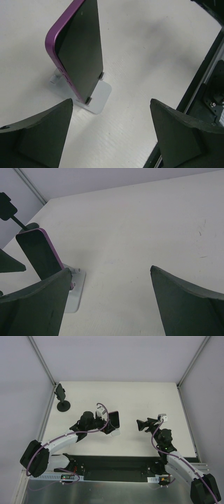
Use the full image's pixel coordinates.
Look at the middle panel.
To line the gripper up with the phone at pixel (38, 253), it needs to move 14.8 cm left.
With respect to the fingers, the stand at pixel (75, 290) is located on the left.
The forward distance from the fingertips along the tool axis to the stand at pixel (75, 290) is 6.7 cm.
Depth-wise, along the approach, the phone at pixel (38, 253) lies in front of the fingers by 9.3 cm.
